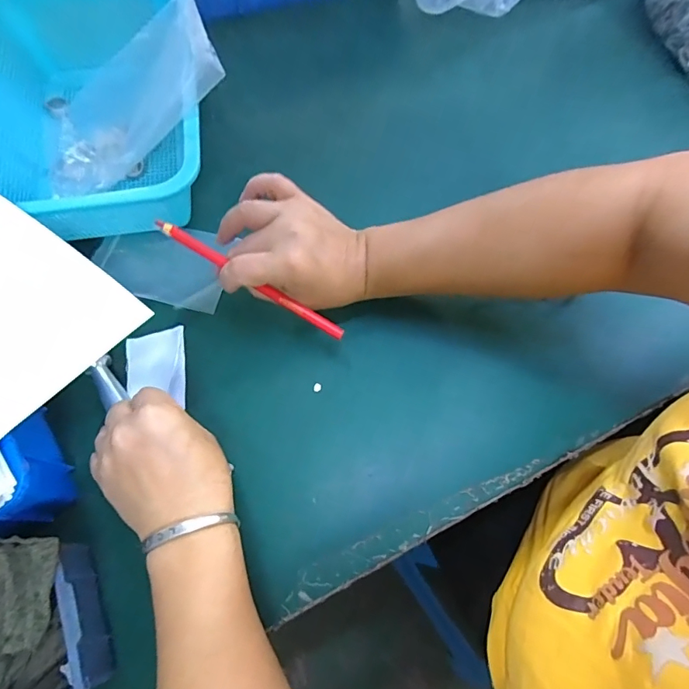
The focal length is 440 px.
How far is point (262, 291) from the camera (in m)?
0.34
